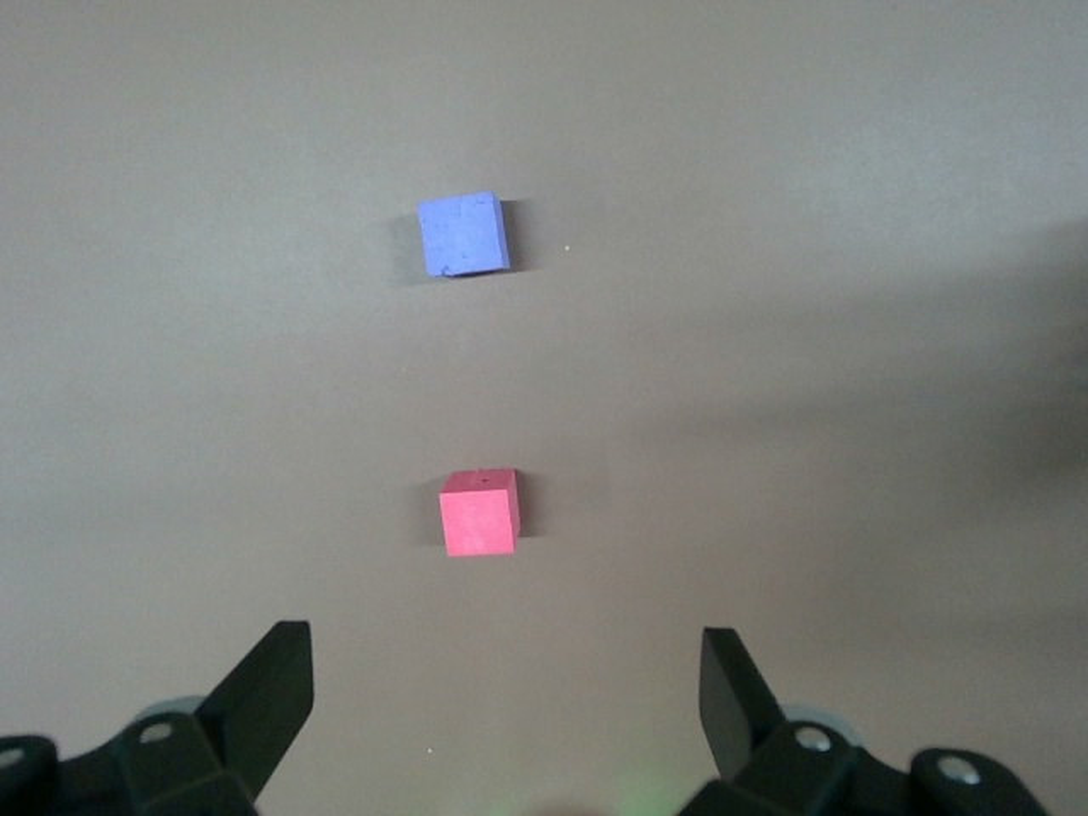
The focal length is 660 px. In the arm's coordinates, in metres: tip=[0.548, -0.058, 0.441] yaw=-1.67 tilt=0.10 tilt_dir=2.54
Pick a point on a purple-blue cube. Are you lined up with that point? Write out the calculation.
Purple-blue cube: at (463, 233)
Spot straight below the gripper: (560, 398)
Gap right in the image ≈ -0.072 m
Gap up in the image ≈ 0.143 m
Image right, in the arm's axes = (cos(yaw), sin(yaw)) = (cos(-1.67), sin(-1.67)) = (-0.099, -0.995)
Image up, in the arm's axes = (-sin(yaw), cos(yaw)) = (0.995, -0.099)
Move = gap right * image right + gap up * image up = -0.072 * (-0.099, -0.995) + 0.143 * (0.995, -0.099) = (0.149, 0.057) m
Goal = tip + move = (0.548, -0.058) + (0.149, 0.057) = (0.697, -0.001) m
Length of the move = sqrt(0.149^2 + 0.057^2) = 0.160 m
Lined up (within 0.02 m)? 0.160 >= 0.02, so no
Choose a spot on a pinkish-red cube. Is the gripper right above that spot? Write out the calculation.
Pinkish-red cube: at (480, 512)
Spot straight below the gripper: (560, 398)
Gap right in the image ≈ -0.069 m
Gap up in the image ≈ -0.090 m
Image right, in the arm's axes = (cos(yaw), sin(yaw)) = (cos(-1.67), sin(-1.67)) = (-0.099, -0.995)
Image up, in the arm's axes = (-sin(yaw), cos(yaw)) = (0.995, -0.099)
Move = gap right * image right + gap up * image up = -0.069 * (-0.099, -0.995) + (-0.090) * (0.995, -0.099) = (-0.083, 0.078) m
Goal = tip + move = (0.548, -0.058) + (-0.083, 0.078) = (0.465, 0.020) m
Length of the move = sqrt((-0.083)^2 + 0.078^2) = 0.114 m
Lined up (within 0.02 m)? 0.114 >= 0.02, so no
